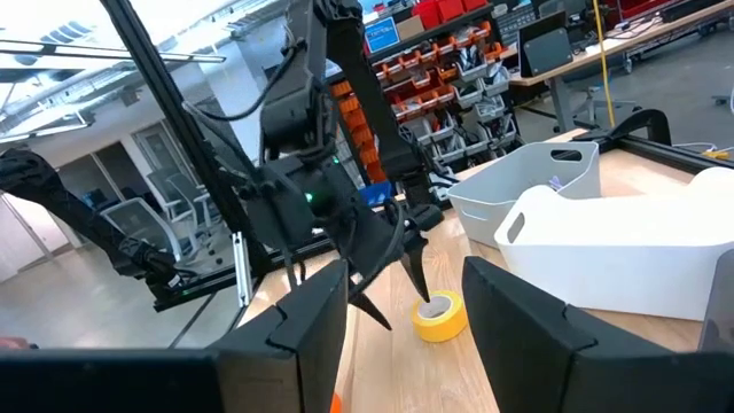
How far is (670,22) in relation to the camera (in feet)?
6.440

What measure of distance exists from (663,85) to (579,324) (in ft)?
14.659

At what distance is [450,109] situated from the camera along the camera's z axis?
2.283m

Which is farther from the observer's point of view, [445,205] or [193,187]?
[193,187]

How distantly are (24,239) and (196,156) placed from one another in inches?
195.52

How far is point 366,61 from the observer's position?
1.926 feet

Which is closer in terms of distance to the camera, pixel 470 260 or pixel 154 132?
pixel 470 260

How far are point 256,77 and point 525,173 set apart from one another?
5033 mm

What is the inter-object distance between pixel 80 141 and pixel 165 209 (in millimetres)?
1745

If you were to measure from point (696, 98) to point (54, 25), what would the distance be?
5.586 metres

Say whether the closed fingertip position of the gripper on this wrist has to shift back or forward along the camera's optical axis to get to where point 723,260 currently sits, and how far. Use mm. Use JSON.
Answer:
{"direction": "forward", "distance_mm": 139}

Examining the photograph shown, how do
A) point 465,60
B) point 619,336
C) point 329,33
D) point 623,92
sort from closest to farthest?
point 619,336 → point 329,33 → point 465,60 → point 623,92

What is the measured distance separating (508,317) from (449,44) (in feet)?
7.501

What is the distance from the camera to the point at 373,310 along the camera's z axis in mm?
411

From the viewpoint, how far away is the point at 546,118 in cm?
362.9

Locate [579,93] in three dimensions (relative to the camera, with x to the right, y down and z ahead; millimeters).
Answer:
(2044, -1116, 3541)

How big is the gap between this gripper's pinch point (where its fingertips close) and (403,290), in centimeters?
43.0

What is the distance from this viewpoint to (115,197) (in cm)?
444.0

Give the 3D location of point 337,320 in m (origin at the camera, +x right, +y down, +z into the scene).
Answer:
(-0.007, 0.026, 0.086)

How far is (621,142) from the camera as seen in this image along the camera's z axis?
0.647 metres

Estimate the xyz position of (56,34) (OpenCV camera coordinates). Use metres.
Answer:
(-2.945, -1.642, 3.449)

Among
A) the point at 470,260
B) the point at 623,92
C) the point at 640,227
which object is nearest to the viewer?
the point at 470,260

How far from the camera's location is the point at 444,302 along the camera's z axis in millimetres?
435

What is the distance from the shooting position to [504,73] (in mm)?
2149

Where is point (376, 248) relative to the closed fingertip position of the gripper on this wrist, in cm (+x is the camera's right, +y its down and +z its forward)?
(-0.2, 2.0, 25.3)

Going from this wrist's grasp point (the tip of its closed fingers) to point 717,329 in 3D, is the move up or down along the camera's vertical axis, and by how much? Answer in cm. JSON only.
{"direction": "down", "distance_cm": 5.4}

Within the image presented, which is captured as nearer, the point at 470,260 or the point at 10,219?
the point at 470,260
